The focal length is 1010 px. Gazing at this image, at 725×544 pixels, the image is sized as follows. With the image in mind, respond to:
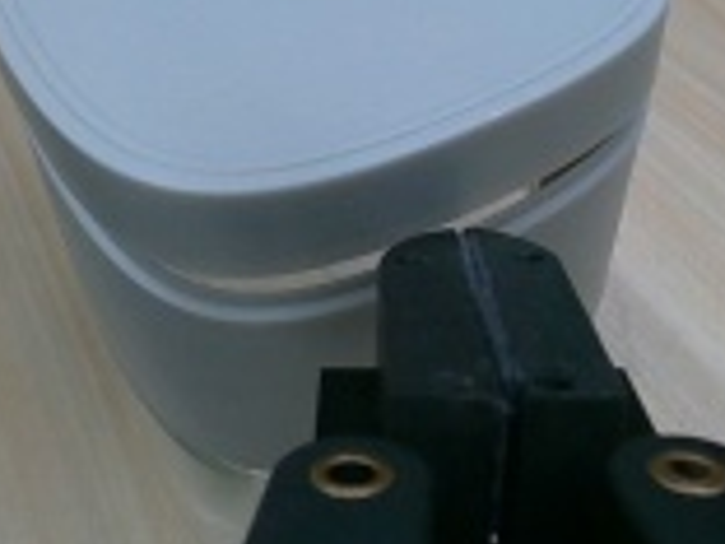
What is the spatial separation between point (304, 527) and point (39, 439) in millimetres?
159

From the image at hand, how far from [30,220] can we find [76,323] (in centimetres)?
3.4

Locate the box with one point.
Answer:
(318, 90)

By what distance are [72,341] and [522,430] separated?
0.168 meters

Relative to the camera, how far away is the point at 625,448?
7.4 cm

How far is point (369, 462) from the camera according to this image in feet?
0.240

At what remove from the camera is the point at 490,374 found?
81 millimetres

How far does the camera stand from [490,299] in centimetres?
9.1

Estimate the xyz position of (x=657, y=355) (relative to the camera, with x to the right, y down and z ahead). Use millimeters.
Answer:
(64, 18, 220)

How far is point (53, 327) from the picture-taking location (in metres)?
0.228

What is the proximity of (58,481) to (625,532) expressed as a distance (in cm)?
16.0

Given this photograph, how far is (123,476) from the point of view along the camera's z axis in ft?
0.675

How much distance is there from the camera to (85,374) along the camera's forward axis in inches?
8.68

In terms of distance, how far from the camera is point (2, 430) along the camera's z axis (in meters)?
0.213

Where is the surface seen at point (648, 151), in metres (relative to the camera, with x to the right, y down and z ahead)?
(0.073, -0.031, 0.258)
